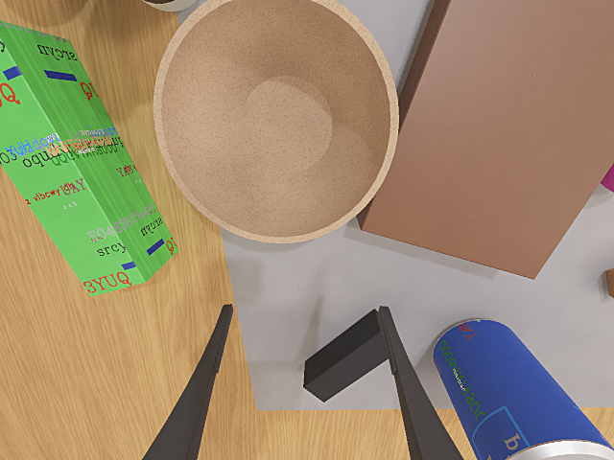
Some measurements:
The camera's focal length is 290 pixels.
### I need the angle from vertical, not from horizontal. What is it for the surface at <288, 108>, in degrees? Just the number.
90

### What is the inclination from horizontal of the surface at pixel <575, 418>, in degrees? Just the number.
90

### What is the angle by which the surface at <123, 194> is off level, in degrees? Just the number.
90

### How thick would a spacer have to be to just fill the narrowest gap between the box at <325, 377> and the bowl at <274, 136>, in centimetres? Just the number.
11

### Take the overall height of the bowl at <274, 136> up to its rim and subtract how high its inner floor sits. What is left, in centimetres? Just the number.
6

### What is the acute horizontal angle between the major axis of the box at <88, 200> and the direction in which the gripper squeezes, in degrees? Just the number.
72

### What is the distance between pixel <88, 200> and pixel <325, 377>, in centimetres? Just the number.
22

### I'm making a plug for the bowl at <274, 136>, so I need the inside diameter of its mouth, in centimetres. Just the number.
12

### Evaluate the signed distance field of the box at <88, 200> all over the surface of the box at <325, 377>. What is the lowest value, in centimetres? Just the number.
16

